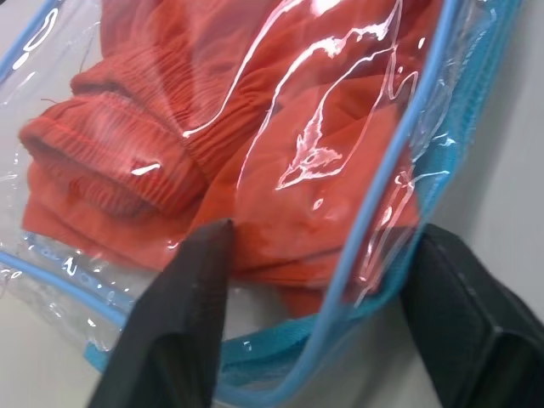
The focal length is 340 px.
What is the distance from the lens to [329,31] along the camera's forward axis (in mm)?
104

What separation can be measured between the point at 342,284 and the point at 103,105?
0.362ft

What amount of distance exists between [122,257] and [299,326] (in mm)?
78

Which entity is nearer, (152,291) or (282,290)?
(152,291)

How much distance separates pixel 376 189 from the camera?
76 mm

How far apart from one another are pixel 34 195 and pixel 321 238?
131 mm

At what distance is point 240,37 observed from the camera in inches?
4.72

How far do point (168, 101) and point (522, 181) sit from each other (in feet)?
0.381

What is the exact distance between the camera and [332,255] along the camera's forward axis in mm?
80

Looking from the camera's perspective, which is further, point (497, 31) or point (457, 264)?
point (497, 31)

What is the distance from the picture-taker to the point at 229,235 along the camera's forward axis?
91 millimetres

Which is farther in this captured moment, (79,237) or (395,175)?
(79,237)

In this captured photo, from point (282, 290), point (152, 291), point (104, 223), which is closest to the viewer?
point (152, 291)

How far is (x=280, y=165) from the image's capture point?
3.81 inches

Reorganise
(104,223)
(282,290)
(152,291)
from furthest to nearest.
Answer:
(104,223) > (282,290) > (152,291)

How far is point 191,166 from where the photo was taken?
113 millimetres

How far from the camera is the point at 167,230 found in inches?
4.72

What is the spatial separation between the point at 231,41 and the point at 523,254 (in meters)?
0.114

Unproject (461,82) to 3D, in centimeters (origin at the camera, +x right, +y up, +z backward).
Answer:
(5.2, 3.4, -9.1)

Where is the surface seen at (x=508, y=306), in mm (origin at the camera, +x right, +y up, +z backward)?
(44, -19, -61)

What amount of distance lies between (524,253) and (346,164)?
5.4 centimetres

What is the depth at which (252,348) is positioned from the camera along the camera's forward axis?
8.8 centimetres

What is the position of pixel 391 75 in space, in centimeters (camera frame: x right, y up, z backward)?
(3.3, 3.6, -9.3)
